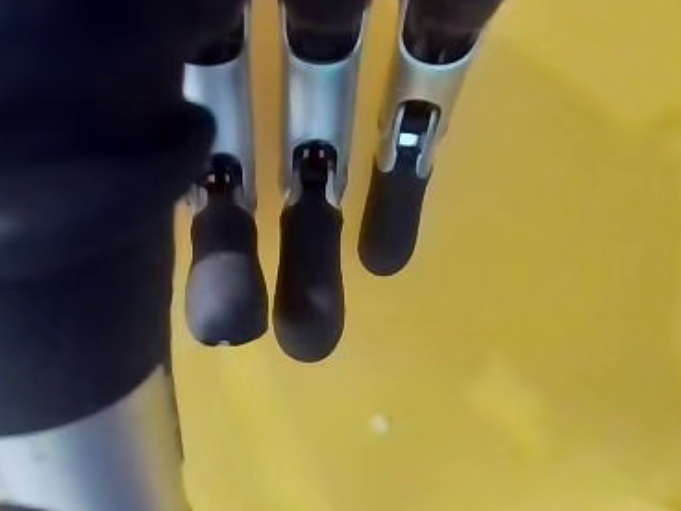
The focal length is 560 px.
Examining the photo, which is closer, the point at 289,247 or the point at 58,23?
the point at 58,23

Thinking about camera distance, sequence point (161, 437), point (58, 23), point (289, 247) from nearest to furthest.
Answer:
point (58, 23) < point (161, 437) < point (289, 247)

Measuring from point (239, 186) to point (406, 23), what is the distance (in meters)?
0.04

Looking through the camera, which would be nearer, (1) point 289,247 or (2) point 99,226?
(2) point 99,226

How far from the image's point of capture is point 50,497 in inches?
2.45

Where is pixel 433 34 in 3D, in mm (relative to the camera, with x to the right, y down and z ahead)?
(15, -36, 96)

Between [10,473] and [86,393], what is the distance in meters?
0.01

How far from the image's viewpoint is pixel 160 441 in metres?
0.07

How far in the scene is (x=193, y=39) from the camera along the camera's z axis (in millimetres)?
61

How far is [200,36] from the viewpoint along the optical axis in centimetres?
6.2

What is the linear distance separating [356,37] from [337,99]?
0.02m

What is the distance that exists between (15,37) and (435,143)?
3.62 inches

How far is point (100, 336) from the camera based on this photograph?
0.06m

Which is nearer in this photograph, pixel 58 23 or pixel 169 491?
pixel 58 23

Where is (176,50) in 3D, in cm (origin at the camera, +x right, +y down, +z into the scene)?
(-1.7, -2.1, 5.8)

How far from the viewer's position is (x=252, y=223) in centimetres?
11.8

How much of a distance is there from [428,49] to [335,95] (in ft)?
0.08

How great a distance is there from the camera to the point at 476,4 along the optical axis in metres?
0.08

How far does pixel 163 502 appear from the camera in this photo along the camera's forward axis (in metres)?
0.07

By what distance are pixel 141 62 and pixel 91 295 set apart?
24 millimetres

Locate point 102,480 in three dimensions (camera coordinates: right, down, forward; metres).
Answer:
(-0.029, 0.028, 0.064)

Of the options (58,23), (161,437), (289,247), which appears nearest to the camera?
(58,23)

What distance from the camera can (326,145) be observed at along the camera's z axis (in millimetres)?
126
